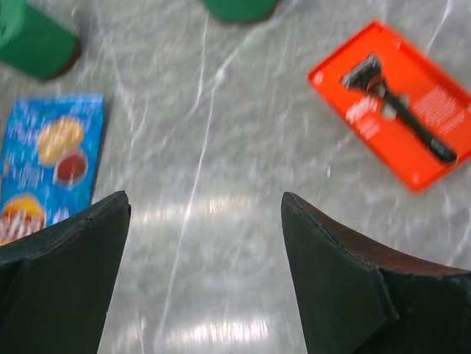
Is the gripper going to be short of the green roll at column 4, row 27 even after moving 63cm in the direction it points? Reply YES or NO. NO
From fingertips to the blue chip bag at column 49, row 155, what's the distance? 41cm.
